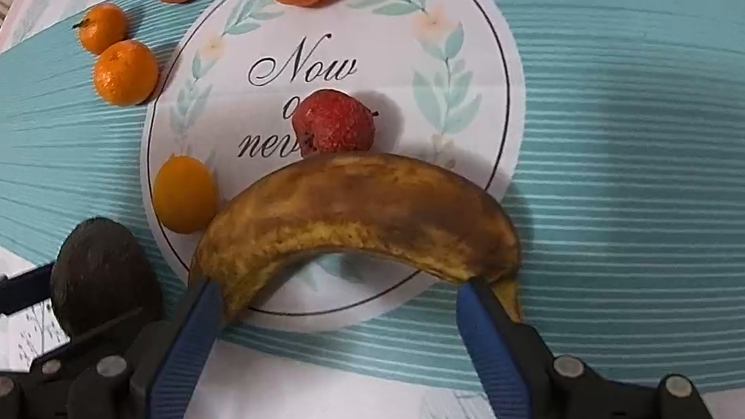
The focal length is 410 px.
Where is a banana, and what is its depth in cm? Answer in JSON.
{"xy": [406, 209], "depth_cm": 12.5}
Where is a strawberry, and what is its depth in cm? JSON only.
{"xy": [331, 121], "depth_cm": 15.2}
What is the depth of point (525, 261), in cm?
13.9
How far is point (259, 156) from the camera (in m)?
0.193
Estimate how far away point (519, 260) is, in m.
0.129
